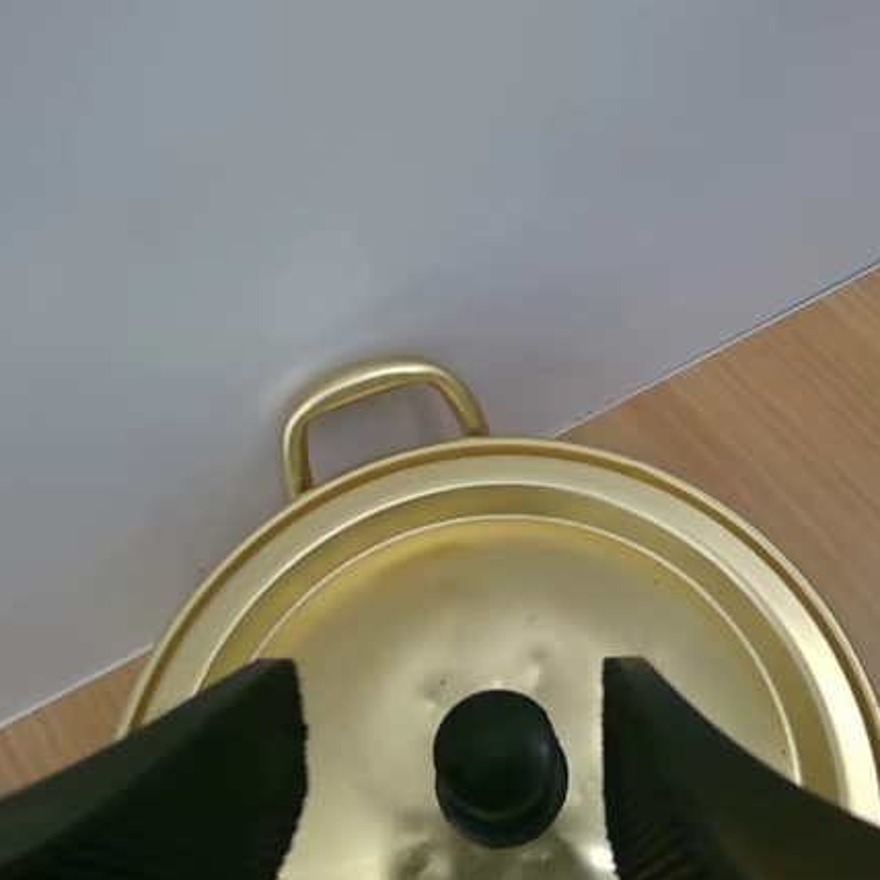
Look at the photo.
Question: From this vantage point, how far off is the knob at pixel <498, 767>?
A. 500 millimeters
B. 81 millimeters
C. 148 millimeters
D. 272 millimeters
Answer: C. 148 millimeters

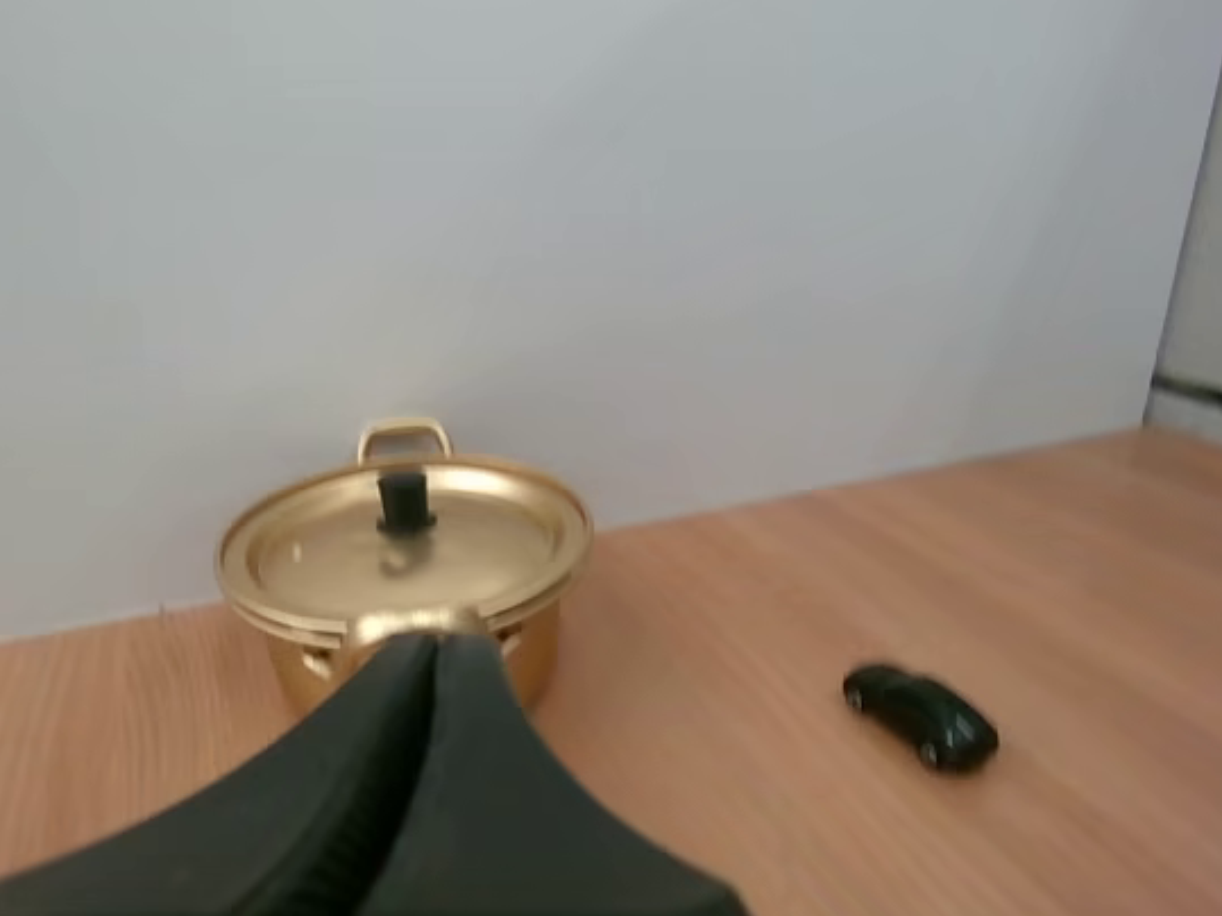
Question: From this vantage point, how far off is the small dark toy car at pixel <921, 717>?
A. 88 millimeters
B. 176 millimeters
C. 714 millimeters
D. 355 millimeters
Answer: D. 355 millimeters

